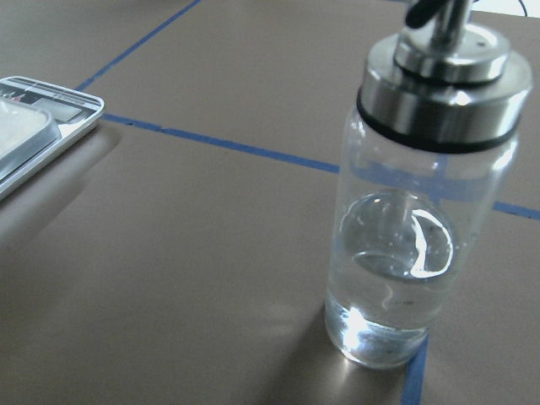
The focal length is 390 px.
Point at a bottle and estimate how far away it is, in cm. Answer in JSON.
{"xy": [430, 143], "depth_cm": 11.8}
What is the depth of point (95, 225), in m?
0.297
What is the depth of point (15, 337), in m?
0.236
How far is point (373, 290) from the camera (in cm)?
17.4
